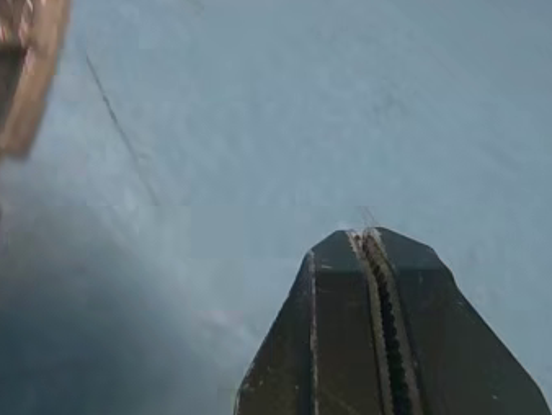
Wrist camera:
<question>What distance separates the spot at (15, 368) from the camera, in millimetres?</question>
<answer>About 150 mm</answer>
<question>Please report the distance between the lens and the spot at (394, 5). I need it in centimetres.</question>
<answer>About 26.9 cm</answer>
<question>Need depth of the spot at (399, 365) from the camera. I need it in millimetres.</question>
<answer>About 68 mm</answer>
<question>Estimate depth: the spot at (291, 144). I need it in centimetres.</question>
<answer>About 20.9 cm</answer>
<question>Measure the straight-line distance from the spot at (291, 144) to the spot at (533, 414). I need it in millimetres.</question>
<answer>About 151 mm</answer>
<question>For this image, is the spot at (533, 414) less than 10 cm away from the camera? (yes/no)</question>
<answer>Yes</answer>
